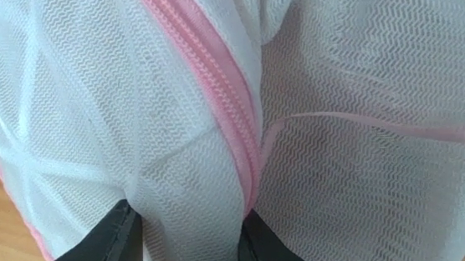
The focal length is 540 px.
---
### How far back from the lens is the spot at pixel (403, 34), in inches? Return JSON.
{"value_in": 5.2}

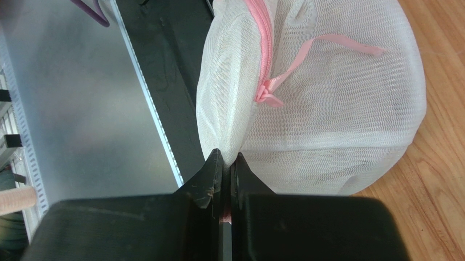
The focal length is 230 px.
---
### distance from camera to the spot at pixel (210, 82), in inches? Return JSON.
{"value_in": 5.0}

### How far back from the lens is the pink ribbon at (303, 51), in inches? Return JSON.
{"value_in": 5.1}

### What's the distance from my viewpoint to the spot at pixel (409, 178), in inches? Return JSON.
{"value_in": 6.9}

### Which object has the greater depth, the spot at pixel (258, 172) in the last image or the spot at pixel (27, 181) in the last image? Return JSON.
{"value": "spot at pixel (27, 181) in the last image"}

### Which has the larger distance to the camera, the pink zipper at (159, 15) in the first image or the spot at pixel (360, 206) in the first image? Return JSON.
{"value": "spot at pixel (360, 206) in the first image"}

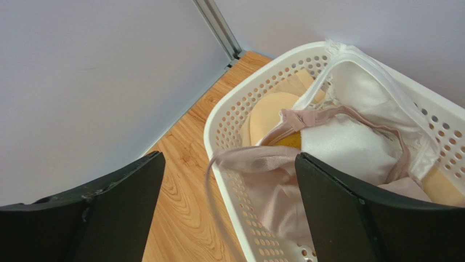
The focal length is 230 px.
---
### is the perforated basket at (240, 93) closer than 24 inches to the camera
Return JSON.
{"value": true}

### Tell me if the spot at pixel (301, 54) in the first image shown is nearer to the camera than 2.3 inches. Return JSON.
{"value": false}

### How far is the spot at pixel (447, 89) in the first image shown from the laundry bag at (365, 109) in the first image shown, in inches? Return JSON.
{"value_in": 0.8}

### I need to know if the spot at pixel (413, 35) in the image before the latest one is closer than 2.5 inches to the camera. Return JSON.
{"value": false}

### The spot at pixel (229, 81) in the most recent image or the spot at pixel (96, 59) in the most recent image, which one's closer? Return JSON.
{"value": "spot at pixel (96, 59) in the most recent image"}

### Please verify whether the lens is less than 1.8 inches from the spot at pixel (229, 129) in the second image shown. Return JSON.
{"value": false}

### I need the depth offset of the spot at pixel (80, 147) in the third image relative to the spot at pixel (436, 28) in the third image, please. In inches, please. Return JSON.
{"value_in": 11.5}

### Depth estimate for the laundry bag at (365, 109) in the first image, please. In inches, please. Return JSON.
{"value_in": 5.4}

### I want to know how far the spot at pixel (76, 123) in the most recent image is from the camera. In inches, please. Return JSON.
{"value_in": 19.4}

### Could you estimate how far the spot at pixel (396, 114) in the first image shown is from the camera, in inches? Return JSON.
{"value_in": 5.4}

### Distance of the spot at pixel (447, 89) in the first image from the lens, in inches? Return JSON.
{"value_in": 5.3}

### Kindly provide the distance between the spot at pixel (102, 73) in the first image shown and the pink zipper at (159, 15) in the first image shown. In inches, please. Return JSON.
{"value_in": 0.9}

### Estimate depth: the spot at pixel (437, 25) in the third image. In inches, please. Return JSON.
{"value_in": 8.8}

